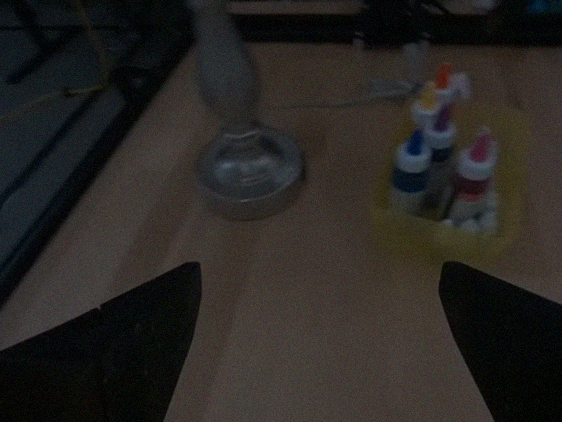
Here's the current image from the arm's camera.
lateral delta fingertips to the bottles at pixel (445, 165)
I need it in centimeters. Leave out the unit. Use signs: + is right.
+13.8
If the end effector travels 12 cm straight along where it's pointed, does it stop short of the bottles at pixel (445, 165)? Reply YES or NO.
YES
